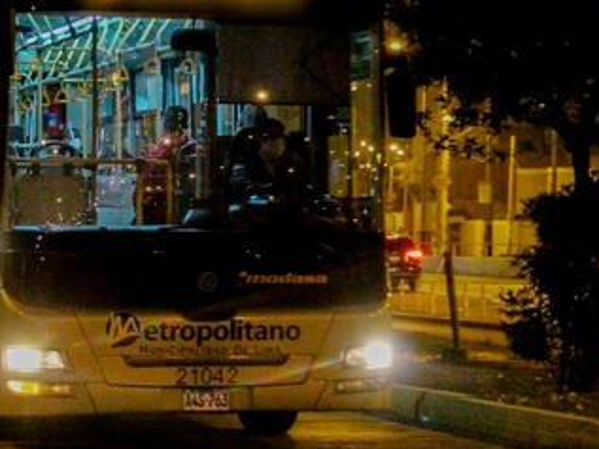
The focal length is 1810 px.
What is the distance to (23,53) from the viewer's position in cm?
1268

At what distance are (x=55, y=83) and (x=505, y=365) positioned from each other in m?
8.59

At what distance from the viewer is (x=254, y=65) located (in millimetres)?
12793

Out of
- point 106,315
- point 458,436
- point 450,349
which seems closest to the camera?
point 106,315

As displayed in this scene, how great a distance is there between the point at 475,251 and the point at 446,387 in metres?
50.0

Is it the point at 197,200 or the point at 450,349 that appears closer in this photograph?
the point at 197,200

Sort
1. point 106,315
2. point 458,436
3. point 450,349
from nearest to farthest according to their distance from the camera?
point 106,315
point 458,436
point 450,349

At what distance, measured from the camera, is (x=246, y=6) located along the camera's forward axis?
12.9 meters

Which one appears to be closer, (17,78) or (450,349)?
(17,78)

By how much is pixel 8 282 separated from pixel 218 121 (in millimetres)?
1864

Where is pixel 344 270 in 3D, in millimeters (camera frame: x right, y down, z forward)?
(327, 335, 13120)

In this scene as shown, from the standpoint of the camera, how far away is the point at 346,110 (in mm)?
13083

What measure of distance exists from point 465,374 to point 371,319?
5600 millimetres

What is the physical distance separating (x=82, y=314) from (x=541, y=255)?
5.23m

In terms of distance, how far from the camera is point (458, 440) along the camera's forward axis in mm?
15086

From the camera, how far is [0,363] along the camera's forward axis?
12.8 metres

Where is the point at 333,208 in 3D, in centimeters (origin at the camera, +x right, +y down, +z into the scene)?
(25, -12, 1313)

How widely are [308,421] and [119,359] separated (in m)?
4.00

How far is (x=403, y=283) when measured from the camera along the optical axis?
134 feet

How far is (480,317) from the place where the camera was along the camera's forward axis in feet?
109

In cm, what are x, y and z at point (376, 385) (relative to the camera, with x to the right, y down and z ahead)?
(57, 119, 1334)

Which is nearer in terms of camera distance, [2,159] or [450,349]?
[2,159]

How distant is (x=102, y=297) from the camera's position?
498 inches
